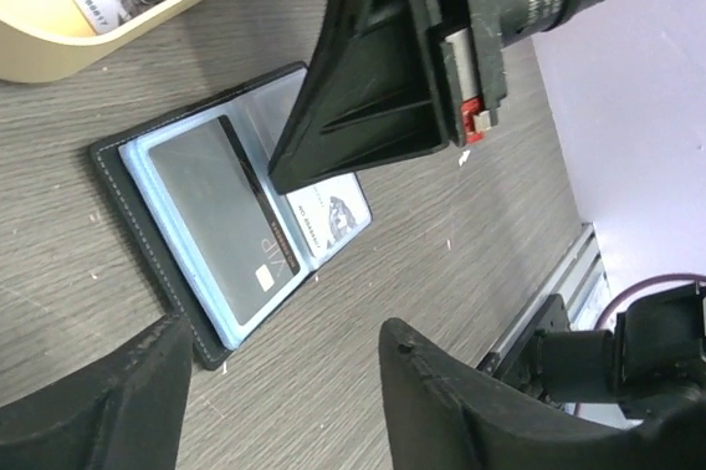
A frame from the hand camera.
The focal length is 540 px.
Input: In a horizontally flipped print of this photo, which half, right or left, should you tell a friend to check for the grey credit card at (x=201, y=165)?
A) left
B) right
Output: B
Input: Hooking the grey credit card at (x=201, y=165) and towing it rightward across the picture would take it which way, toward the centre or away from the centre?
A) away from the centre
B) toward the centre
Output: B
